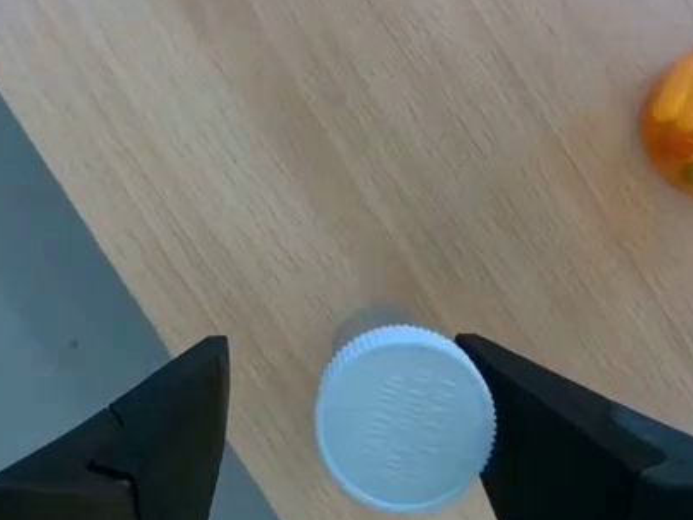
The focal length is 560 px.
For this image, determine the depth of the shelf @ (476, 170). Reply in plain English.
About 142 mm from the camera.
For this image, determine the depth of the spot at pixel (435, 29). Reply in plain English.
About 142 mm from the camera.
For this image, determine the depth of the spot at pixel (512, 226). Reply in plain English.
About 142 mm from the camera.
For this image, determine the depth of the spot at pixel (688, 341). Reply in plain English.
About 142 mm from the camera.
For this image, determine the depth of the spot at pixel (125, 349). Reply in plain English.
About 188 mm from the camera.
